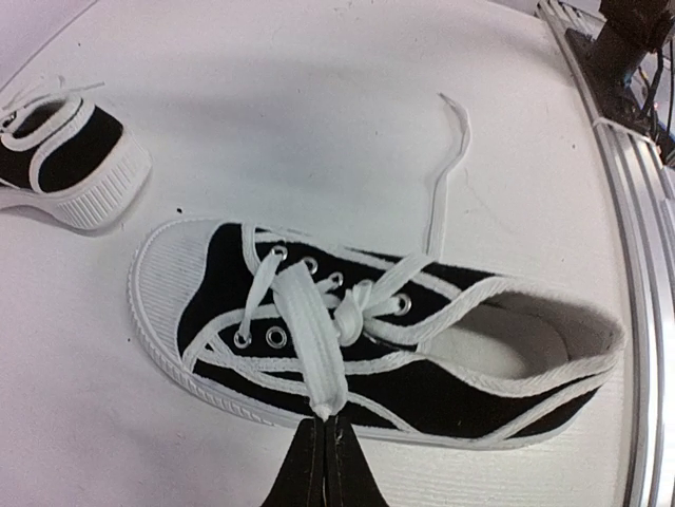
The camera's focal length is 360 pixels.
Question: Guess how far the shoe near column 488, row 330 is from the lens. Roughly is fine. Reply in plain English.
Answer: The scene depth at the shoe near column 488, row 330 is 16 centimetres.

